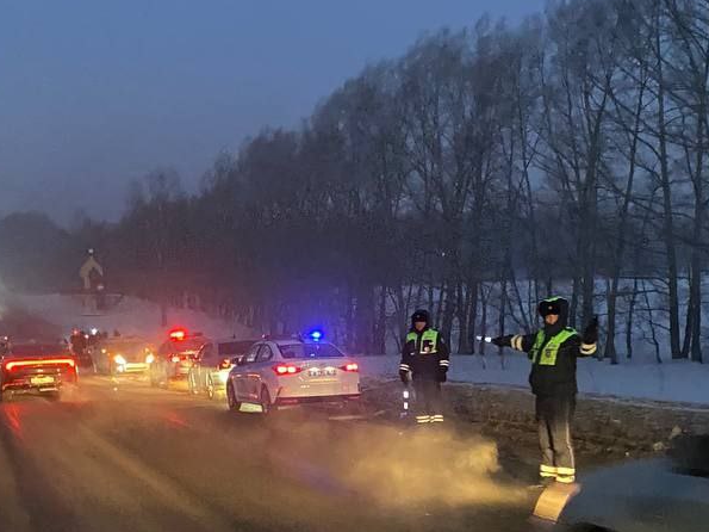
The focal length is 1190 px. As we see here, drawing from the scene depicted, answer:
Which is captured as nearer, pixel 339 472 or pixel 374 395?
pixel 339 472

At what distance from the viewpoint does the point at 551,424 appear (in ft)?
42.2

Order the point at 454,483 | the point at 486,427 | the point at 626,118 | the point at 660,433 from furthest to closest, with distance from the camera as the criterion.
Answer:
1. the point at 626,118
2. the point at 486,427
3. the point at 660,433
4. the point at 454,483

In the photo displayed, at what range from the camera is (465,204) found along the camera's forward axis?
54541mm

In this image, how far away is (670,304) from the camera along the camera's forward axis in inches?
1726

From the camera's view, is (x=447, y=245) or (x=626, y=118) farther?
(x=447, y=245)

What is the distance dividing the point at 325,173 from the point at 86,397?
35500mm

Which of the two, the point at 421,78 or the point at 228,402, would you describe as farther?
the point at 421,78

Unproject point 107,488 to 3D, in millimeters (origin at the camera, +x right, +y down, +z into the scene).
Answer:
(-2971, 2675, 14229)

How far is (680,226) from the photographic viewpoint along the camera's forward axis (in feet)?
133

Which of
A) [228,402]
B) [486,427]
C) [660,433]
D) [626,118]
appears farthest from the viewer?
[626,118]

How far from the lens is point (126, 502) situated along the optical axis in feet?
42.6

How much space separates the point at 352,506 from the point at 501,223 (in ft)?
129

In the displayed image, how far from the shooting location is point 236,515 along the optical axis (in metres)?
11.8

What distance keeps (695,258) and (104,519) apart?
3212 centimetres

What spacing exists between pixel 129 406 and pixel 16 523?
1839 cm

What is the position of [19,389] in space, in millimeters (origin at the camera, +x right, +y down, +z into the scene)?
(-9357, 3455, 33273)

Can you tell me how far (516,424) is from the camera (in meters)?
21.4

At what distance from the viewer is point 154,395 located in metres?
35.6

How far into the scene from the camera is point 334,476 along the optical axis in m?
14.7

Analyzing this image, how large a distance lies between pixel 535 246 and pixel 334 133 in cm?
2169

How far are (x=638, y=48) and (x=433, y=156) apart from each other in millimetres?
18134

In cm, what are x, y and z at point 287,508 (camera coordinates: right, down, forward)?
(-69, 250, 1217)
